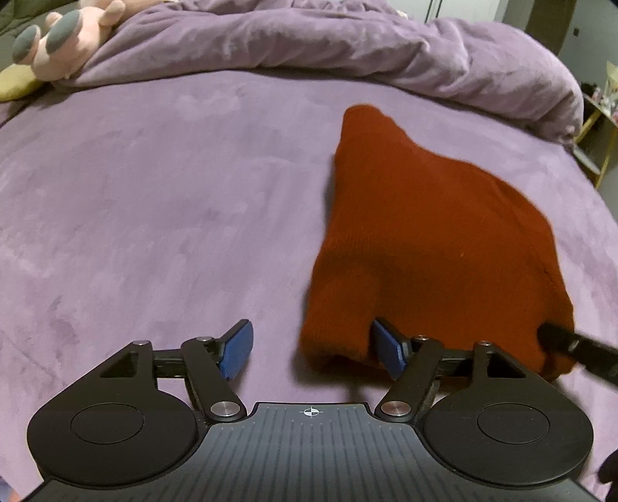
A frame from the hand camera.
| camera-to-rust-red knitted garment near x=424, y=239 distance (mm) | 164 |
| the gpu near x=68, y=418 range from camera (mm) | Not in the image. |
